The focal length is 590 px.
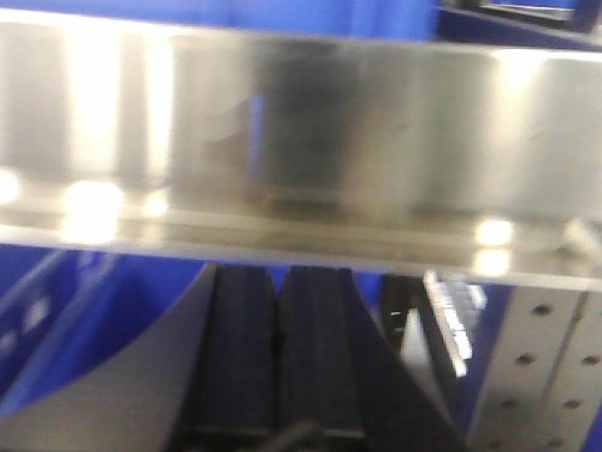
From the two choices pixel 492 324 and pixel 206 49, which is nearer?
pixel 206 49

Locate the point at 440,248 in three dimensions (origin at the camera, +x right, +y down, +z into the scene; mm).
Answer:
(62, 10, 273)

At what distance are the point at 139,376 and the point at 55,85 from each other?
182 millimetres

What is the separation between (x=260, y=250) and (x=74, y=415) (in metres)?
0.204

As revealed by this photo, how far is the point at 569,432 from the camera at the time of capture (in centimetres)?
49.8

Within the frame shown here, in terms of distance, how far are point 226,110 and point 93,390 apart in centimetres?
17.0

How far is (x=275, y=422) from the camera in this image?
0.076 metres

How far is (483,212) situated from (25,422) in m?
0.233

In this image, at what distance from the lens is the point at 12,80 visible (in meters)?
0.225

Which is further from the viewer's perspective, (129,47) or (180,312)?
(129,47)

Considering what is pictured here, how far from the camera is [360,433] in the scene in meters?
0.072

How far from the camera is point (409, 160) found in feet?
0.817

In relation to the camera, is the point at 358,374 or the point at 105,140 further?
the point at 105,140

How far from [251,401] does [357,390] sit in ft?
0.046

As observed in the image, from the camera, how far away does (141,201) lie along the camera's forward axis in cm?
26.3

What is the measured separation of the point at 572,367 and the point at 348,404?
431 millimetres

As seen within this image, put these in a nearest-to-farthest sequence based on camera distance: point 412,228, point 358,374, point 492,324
point 358,374
point 412,228
point 492,324

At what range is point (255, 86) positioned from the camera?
215 millimetres

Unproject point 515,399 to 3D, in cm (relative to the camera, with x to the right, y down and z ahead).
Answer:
(16.3, 13.2, 47.8)

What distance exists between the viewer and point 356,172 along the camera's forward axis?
24.9 cm

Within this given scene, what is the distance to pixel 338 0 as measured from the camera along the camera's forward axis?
0.710 feet

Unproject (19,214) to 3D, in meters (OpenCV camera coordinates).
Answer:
(-0.127, -0.005, 0.260)

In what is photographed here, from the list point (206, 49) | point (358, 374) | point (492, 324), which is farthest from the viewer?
point (492, 324)
